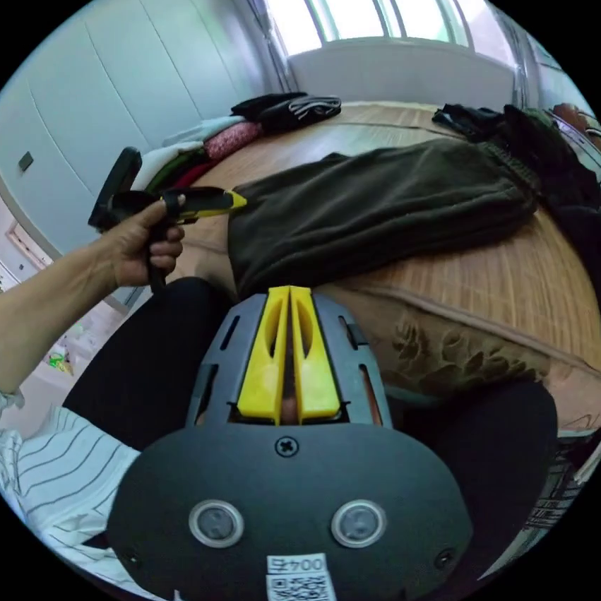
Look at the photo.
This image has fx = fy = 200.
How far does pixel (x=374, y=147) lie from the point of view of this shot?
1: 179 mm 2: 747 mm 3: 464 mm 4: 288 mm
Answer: 3
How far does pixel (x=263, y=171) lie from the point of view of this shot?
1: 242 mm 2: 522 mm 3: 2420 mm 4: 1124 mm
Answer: 2
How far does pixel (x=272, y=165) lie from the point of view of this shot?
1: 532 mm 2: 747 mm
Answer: 1
